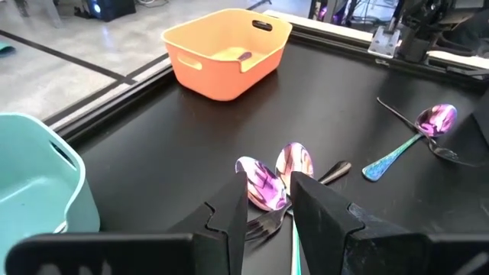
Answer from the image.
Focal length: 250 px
Give the lateral move that would center the gripper on the fork at pixel 442,152.
(1) right by 0.252 m (2) left by 0.252 m
Answer: (1)
Give the lateral move that would center the gripper on the teal bin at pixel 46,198.
(1) left by 0.214 m (2) right by 0.214 m
Answer: (1)
Give the lateral move that would center the gripper on the teal handle at pixel 376,169.
(1) left by 0.148 m (2) right by 0.148 m
Answer: (2)
In its own camera frame, must the tool tip rise or drop to point straight at the teal bin?
(1) down (2) up
Answer: (1)
Robot, how far forward along the gripper's pointing direction is the fork at pixel 442,152 from your fingertips?
(1) 0.123 m (2) 0.072 m (3) 0.210 m (4) 0.042 m
Answer: (3)
how much further forward from the gripper tips to the teal handle at pixel 376,169
(1) 0.100 m (2) 0.176 m
Answer: (2)
Estimate how far from the lens the teal bin is.
(1) 0.249 m (2) 0.154 m
Answer: (1)
